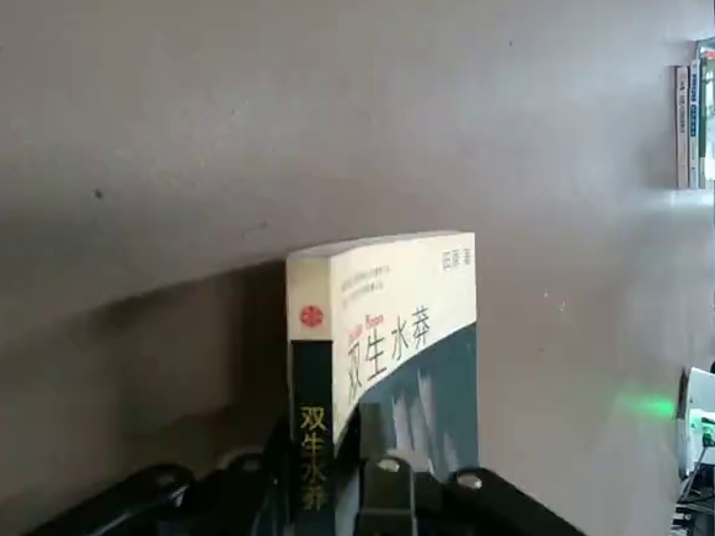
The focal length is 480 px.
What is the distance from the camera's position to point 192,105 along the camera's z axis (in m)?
0.152

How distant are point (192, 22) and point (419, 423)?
6.65 inches

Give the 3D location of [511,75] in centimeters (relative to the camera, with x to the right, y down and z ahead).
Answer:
(10.7, -13.5, 33.2)

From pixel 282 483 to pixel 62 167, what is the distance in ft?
0.324

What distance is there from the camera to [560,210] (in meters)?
0.410

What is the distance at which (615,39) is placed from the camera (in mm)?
549

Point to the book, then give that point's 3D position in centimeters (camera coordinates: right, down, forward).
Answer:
[389,327], at (1.1, 2.1, 17.1)

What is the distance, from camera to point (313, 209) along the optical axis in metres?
0.192

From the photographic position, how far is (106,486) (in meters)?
0.134

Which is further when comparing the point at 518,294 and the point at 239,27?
the point at 518,294

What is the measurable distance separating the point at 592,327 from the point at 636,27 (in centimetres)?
42.2

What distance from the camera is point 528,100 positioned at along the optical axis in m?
0.356

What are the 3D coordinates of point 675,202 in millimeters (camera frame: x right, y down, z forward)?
(596, -124, 886)

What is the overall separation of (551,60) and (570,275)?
0.186m

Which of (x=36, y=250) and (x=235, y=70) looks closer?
(x=36, y=250)

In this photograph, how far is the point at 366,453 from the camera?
116 mm

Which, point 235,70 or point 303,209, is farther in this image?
point 303,209

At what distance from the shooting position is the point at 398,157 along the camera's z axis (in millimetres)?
235
